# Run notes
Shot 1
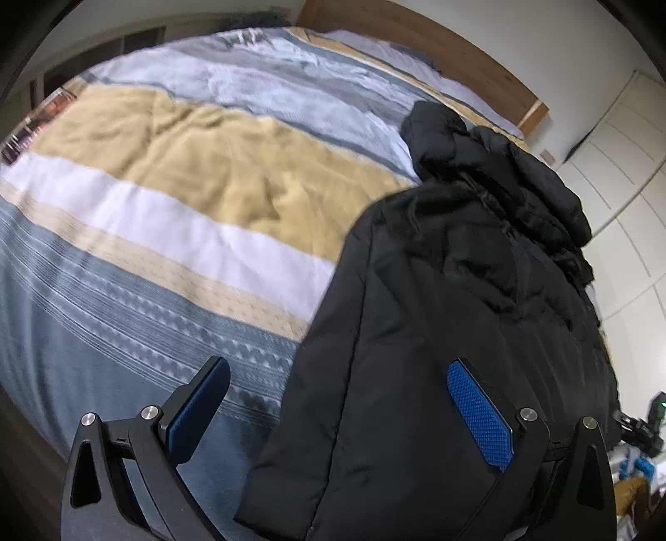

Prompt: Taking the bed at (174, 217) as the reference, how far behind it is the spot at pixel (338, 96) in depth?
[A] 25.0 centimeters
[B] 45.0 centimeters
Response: [A] 25.0 centimeters

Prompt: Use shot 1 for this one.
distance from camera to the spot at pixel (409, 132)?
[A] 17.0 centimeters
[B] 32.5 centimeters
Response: [B] 32.5 centimeters

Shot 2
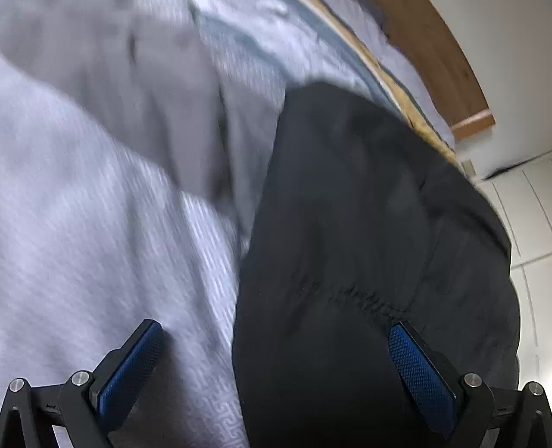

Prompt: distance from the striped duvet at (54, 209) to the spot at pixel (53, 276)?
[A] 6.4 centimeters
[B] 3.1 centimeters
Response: [B] 3.1 centimeters

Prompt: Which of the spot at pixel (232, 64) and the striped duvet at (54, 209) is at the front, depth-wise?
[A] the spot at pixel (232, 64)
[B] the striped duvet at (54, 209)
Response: [B] the striped duvet at (54, 209)

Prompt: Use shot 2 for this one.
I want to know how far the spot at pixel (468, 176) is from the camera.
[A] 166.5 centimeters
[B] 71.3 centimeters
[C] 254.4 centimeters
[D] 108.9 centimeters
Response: [A] 166.5 centimeters

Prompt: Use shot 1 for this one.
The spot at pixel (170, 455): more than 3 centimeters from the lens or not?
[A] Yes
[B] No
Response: [A] Yes

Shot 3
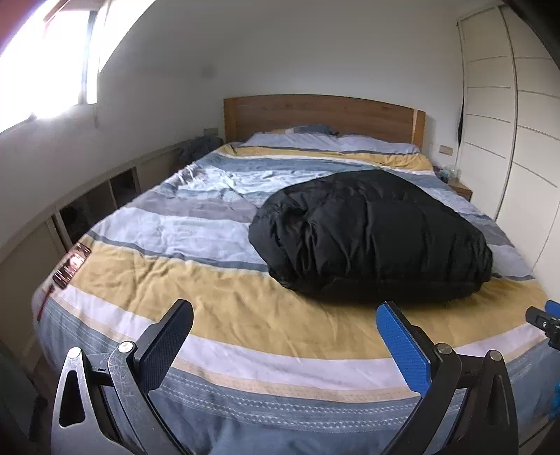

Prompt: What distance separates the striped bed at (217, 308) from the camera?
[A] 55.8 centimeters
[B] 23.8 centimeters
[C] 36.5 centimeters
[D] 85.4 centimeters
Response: [C] 36.5 centimeters

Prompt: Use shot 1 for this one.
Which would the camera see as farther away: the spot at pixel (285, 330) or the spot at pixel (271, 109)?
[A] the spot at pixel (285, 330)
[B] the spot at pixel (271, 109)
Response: [B] the spot at pixel (271, 109)

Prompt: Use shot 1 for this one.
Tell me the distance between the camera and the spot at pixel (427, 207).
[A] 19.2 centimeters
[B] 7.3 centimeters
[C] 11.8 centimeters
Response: [A] 19.2 centimeters

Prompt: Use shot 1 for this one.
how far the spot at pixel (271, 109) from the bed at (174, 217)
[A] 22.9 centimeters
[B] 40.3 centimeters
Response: [A] 22.9 centimeters

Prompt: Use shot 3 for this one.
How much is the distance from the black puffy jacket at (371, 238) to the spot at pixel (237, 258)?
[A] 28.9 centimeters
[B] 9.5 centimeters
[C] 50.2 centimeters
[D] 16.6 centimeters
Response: [A] 28.9 centimeters

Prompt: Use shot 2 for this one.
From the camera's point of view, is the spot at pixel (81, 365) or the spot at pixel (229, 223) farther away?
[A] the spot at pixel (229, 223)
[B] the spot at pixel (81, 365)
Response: [A] the spot at pixel (229, 223)

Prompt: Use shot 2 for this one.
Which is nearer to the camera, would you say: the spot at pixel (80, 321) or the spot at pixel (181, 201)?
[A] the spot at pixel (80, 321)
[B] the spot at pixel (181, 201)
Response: [A] the spot at pixel (80, 321)

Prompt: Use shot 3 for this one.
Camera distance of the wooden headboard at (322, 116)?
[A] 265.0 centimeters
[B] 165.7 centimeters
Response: [B] 165.7 centimeters

